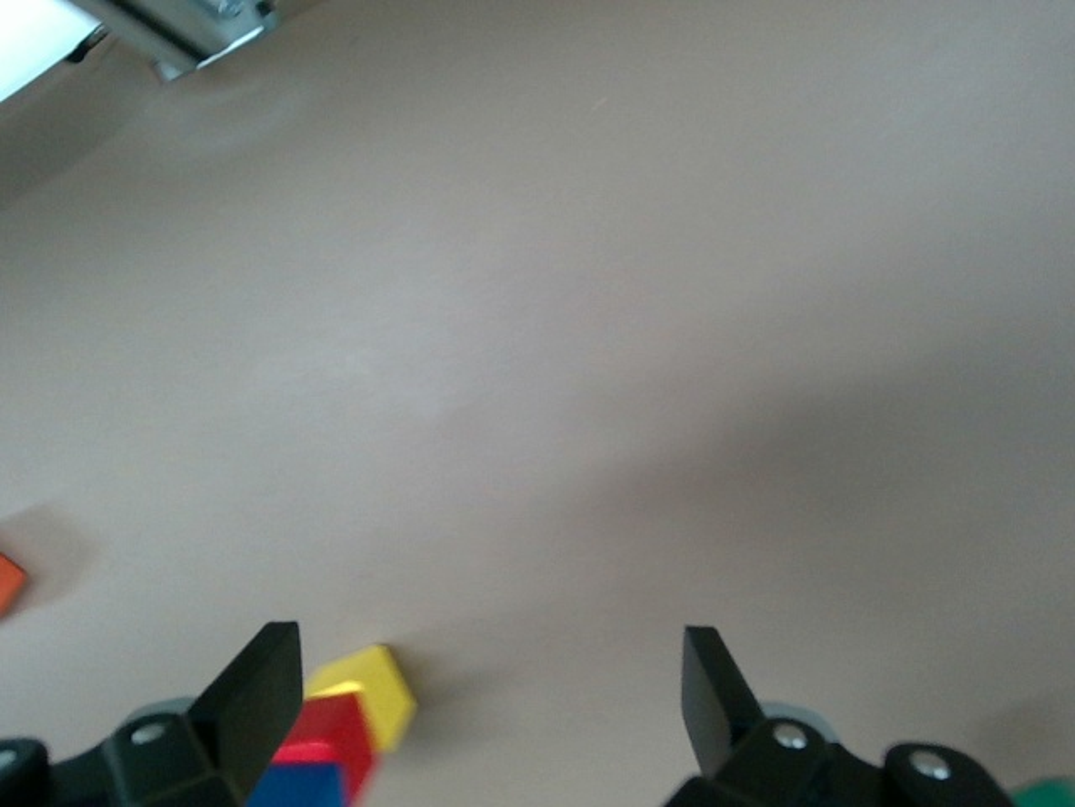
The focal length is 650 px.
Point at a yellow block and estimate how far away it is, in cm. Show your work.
Position in the image: (367, 673)
Endpoints: (334, 663), (409, 720)
Span in the image = √((409 − 334)² + (720 − 663)²) = 94 px
Real span ≈ 6.2 cm
Depth = focal length × real span / span in the image = 650 × 6.2 / 94 = 42.9 cm
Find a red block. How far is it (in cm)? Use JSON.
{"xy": [330, 732], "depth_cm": 35.0}
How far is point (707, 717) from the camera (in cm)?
12.6
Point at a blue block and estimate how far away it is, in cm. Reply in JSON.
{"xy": [296, 780], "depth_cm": 33.4}
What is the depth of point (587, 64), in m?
0.38
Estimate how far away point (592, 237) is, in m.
0.40
